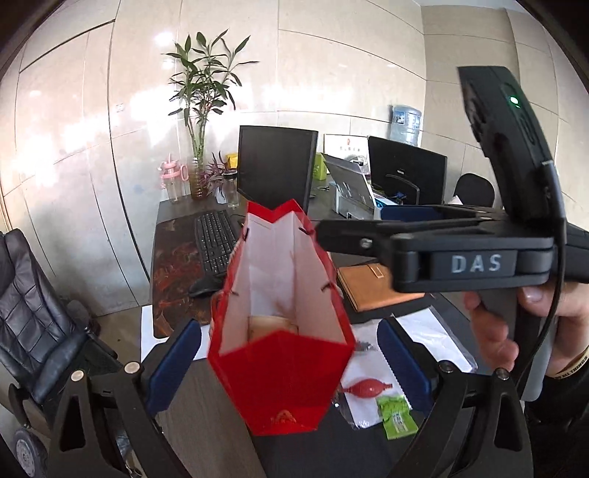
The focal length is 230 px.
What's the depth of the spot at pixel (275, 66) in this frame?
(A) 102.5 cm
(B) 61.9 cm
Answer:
(A) 102.5 cm
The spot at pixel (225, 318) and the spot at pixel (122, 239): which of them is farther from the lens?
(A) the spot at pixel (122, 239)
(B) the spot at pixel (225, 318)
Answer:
(A) the spot at pixel (122, 239)
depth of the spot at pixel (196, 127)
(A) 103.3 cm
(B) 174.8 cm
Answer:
(A) 103.3 cm
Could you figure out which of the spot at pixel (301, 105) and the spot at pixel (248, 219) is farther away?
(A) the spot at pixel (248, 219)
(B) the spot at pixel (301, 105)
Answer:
(B) the spot at pixel (301, 105)
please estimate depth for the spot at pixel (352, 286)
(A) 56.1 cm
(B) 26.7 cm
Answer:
(A) 56.1 cm
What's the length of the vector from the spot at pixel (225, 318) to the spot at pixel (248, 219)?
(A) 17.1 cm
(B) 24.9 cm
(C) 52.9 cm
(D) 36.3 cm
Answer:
(A) 17.1 cm
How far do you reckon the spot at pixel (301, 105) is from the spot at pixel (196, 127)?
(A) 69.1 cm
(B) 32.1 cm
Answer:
(A) 69.1 cm
